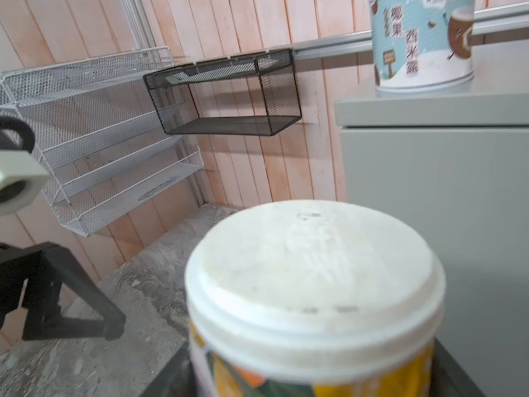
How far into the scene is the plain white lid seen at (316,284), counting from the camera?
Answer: 63 millimeters
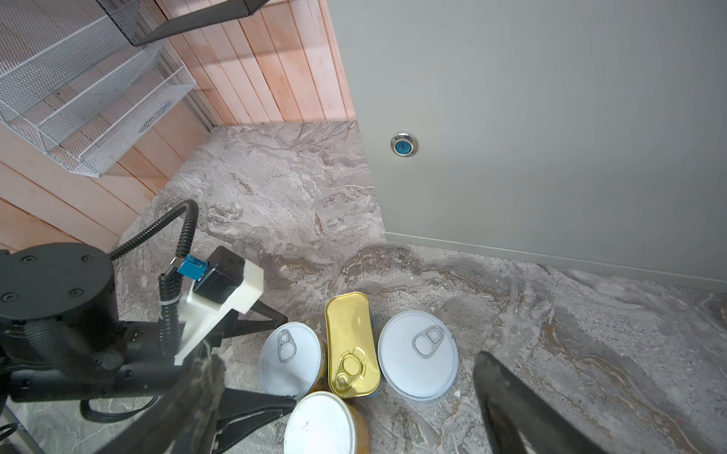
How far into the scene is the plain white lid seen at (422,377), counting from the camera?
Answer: 233 millimeters
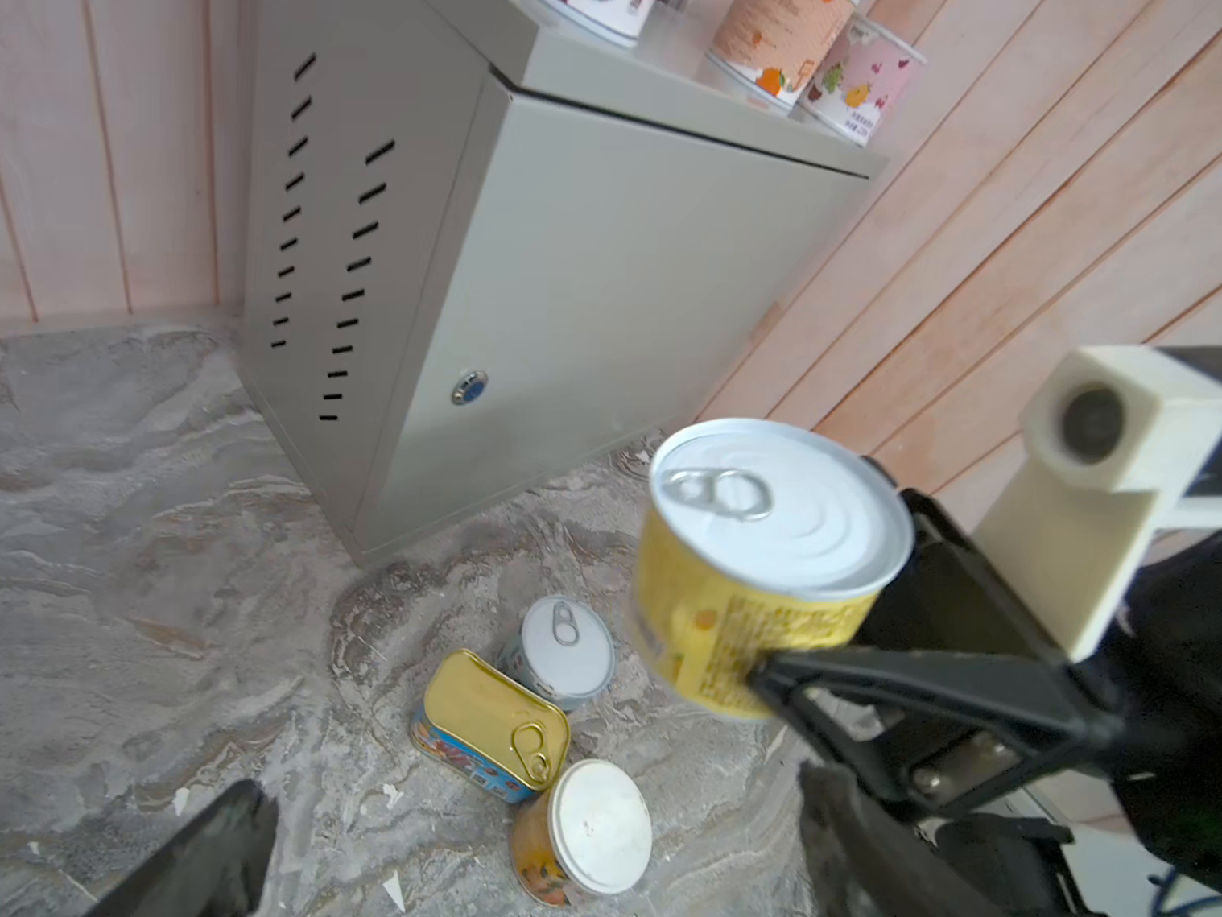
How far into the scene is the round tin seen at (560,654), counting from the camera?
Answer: 394 millimeters
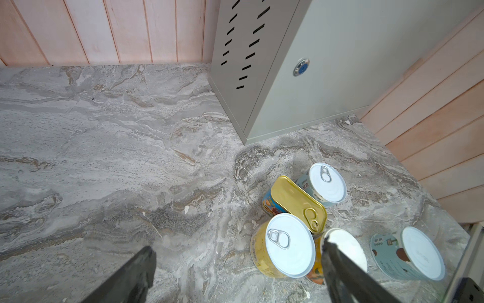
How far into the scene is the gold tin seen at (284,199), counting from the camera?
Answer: 281 millimeters
